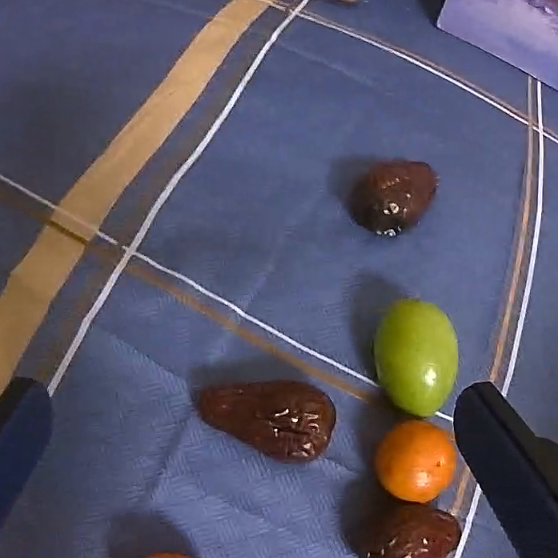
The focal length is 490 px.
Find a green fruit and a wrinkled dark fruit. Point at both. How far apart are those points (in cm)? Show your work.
Green fruit: at (415, 345), depth ≈ 19.0 cm
Wrinkled dark fruit: at (287, 421), depth ≈ 17.4 cm
Offset across the image ≈ 5.9 cm
Depth offset = 19.0 − 17.4 = 1.6 cm
Straight-line distance = √(offset across the image² + depth offset²) = √(5.9² + 1.6²) = 6.1 cm
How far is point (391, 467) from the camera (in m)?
0.173
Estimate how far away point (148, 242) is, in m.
0.230
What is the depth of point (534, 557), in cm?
6.2
